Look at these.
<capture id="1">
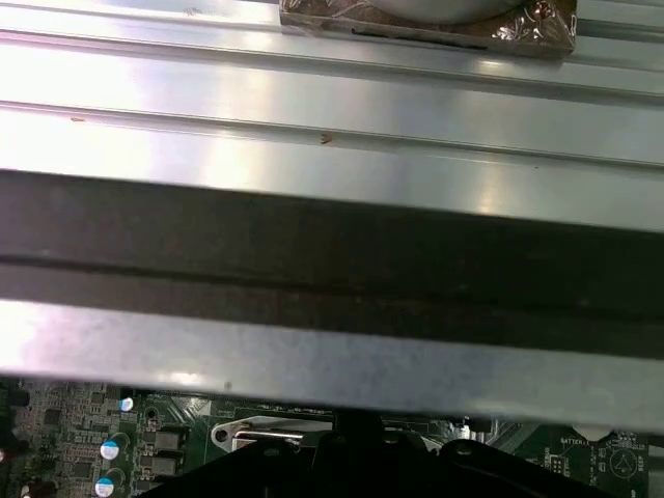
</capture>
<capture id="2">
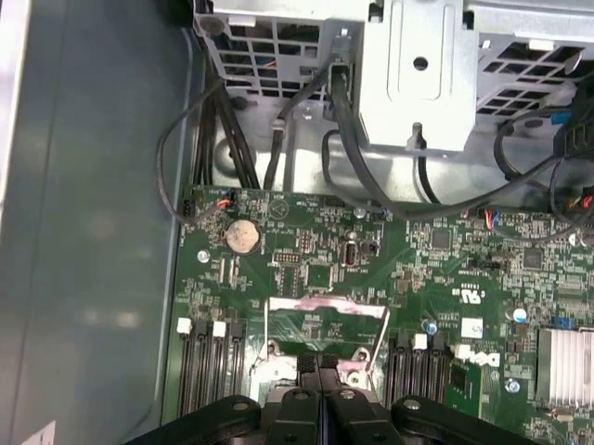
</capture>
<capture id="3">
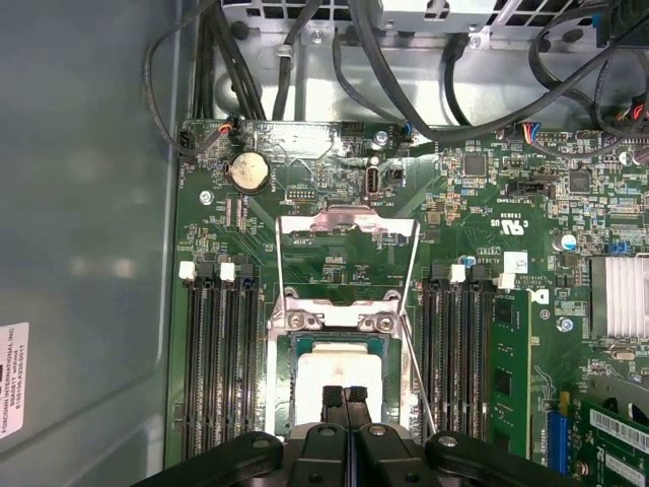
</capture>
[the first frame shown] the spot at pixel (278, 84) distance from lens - 0.22 m
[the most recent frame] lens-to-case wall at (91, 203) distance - 0.14 m
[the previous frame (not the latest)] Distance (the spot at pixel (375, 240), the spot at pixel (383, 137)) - 0.09 m
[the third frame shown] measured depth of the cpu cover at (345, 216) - 0.17 m
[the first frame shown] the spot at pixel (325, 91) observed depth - 0.22 m
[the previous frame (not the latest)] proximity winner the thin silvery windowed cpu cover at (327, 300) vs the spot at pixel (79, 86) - the spot at pixel (79, 86)
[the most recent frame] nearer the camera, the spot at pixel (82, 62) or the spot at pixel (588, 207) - the spot at pixel (82, 62)
